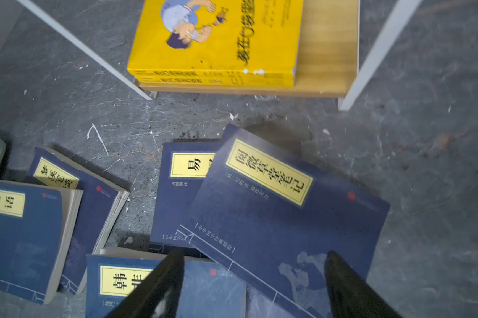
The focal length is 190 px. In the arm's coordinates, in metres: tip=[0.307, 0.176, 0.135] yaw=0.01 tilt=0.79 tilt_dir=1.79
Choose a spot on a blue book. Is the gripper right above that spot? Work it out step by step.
Blue book: pixel (275, 211)
Going straight down, the gripper lands at: (271, 236)
Offset right in the picture ≈ 0.005 m
Offset up in the picture ≈ 0.023 m
Picture right, in the arm's axes = (cos(yaw), sin(yaw)) = (cos(0.01), sin(0.01)) = (1.000, 0.010)
Picture up, in the arm's axes = (-sin(yaw), cos(yaw)) = (-0.010, 1.000)
Move = offset right * picture right + offset up * picture up = 0.005 * (1.000, 0.010) + 0.023 * (-0.010, 1.000) = (0.005, 0.023) m
New position = tip + move = (0.307, 0.176) + (0.005, 0.023) = (0.312, 0.199) m
Distance to move = sqrt(0.005^2 + 0.023^2) = 0.024 m
Lined up (within 0.02 m)? 0.024 >= 0.02, so no
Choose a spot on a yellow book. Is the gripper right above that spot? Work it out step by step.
Yellow book: pixel (216, 35)
Going straight down, the gripper lands at: (271, 236)
Offset right in the picture ≈ -0.054 m
Offset up in the picture ≈ 0.210 m
Picture right, in the arm's axes = (cos(yaw), sin(yaw)) = (cos(0.01), sin(0.01)) = (1.000, 0.010)
Picture up, in the arm's axes = (-sin(yaw), cos(yaw)) = (-0.010, 1.000)
Move = offset right * picture right + offset up * picture up = -0.054 * (1.000, 0.010) + 0.210 * (-0.010, 1.000) = (-0.056, 0.209) m
New position = tip + move = (0.307, 0.176) + (-0.056, 0.209) = (0.251, 0.385) m
Distance to move = sqrt((-0.056)^2 + 0.209^2) = 0.216 m
Lined up (within 0.02 m)? 0.216 >= 0.02, so no
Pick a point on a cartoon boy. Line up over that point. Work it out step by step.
Cartoon boy: pixel (179, 8)
Going straight down, the gripper lands at: (271, 236)
Offset right in the picture ≈ -0.105 m
Offset up in the picture ≈ 0.259 m
Picture right, in the arm's axes = (cos(yaw), sin(yaw)) = (cos(0.01), sin(0.01)) = (1.000, 0.010)
Picture up, in the arm's axes = (-sin(yaw), cos(yaw)) = (-0.010, 1.000)
Move = offset right * picture right + offset up * picture up = -0.105 * (1.000, 0.010) + 0.259 * (-0.010, 1.000) = (-0.108, 0.258) m
New position = tip + move = (0.307, 0.176) + (-0.108, 0.258) = (0.199, 0.434) m
Distance to move = sqrt((-0.108)^2 + 0.258^2) = 0.280 m
Lined up before the move (within 0.02 m)? 0.280 >= 0.02, so no
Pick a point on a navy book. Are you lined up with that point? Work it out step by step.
Navy book: pixel (54, 171)
Going straight down, the gripper lands at: (271, 236)
Offset right in the picture ≈ -0.323 m
Offset up in the picture ≈ 0.078 m
Picture right, in the arm's axes = (cos(yaw), sin(yaw)) = (cos(0.01), sin(0.01)) = (1.000, 0.010)
Picture up, in the arm's axes = (-sin(yaw), cos(yaw)) = (-0.010, 1.000)
Move = offset right * picture right + offset up * picture up = -0.323 * (1.000, 0.010) + 0.078 * (-0.010, 1.000) = (-0.324, 0.075) m
New position = tip + move = (0.307, 0.176) + (-0.324, 0.075) = (-0.017, 0.251) m
Distance to move = sqrt((-0.324)^2 + 0.075^2) = 0.333 m
Lined up (within 0.02 m)? 0.333 >= 0.02, so no
